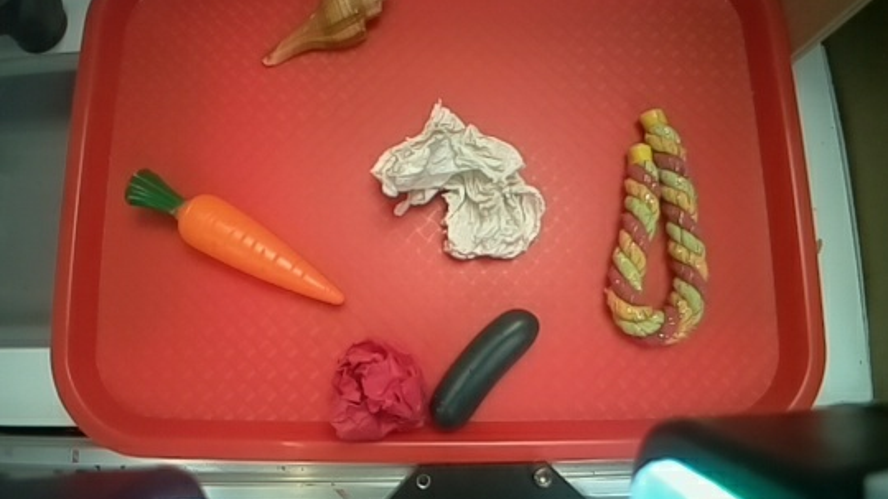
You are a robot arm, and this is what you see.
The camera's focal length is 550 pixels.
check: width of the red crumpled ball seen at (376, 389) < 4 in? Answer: Yes
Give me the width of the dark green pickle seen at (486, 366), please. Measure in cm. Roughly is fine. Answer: Somewhere near 2 cm.
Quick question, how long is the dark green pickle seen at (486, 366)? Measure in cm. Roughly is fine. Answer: I make the dark green pickle seen at (486, 366) about 7 cm.
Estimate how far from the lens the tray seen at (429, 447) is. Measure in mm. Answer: 263 mm from the camera.
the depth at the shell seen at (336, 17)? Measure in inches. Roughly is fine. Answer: It's 12 in away.
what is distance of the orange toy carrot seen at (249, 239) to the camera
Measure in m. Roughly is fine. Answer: It's about 0.27 m away.
